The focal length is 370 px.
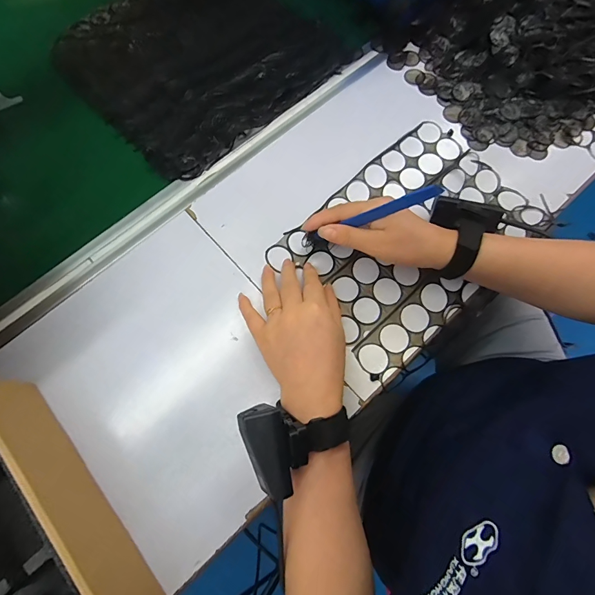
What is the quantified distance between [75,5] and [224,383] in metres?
0.75

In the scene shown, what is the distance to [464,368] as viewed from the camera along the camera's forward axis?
48.9 centimetres

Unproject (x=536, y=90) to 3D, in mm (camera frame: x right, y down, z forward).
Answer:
(311, -269, 479)

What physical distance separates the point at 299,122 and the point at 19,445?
1.474 feet

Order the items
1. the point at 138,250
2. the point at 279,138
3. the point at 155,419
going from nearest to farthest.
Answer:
the point at 155,419, the point at 138,250, the point at 279,138

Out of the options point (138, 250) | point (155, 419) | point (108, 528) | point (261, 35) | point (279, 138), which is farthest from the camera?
point (261, 35)

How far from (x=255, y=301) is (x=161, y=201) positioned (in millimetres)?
170

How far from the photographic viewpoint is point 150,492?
35.2 centimetres

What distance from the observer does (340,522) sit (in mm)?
305

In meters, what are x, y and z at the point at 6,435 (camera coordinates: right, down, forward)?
(-0.232, 0.110, 0.294)

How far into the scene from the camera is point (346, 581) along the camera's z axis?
11.45 inches

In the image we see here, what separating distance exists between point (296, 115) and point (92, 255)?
306 millimetres

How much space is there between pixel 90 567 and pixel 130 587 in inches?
1.78

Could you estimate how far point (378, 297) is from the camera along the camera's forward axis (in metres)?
0.41

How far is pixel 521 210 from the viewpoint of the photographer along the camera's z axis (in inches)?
17.33

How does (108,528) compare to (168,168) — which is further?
(168,168)

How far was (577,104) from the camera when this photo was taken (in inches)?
18.87

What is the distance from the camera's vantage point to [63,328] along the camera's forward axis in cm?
38.9

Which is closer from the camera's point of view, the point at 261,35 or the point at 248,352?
the point at 248,352

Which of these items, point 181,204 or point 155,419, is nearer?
point 155,419

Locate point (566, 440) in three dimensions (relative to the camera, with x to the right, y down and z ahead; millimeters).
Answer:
(170, 90, 232)

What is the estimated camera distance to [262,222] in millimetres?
440

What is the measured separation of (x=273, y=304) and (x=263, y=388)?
0.09 meters
